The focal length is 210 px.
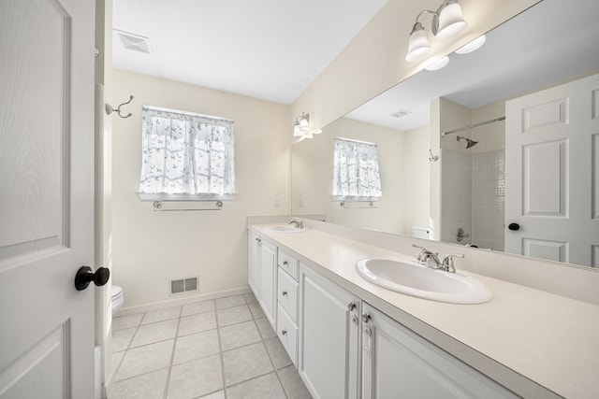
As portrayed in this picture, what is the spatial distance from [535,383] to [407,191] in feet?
3.70

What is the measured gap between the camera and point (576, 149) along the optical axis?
72 cm

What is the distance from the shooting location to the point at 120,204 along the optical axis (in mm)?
2072

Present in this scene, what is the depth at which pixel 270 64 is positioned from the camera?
204 centimetres

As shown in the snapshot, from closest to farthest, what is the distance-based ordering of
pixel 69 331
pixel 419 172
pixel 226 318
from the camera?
pixel 69 331, pixel 419 172, pixel 226 318

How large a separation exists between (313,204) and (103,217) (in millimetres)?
1704

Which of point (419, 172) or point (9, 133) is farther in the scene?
point (419, 172)

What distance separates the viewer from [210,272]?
243cm

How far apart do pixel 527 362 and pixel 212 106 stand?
286 centimetres

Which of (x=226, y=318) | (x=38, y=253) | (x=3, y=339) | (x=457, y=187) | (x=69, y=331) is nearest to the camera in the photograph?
(x=3, y=339)

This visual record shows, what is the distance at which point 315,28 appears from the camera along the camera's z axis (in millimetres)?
1624

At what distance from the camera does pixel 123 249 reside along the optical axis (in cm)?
210

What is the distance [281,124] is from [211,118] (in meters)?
0.88

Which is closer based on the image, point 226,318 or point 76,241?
point 76,241

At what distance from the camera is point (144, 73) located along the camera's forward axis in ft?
7.07

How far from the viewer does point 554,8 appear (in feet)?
2.50

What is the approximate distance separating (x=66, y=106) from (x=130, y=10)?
1475 millimetres

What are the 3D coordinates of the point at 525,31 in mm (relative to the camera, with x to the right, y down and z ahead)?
(892, -665, 833)

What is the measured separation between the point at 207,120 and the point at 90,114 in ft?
6.09

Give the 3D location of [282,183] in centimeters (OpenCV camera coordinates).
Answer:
(-23, -21, 282)

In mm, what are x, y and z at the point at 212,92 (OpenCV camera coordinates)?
(-1004, -1237, 2445)

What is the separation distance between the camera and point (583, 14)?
71 centimetres
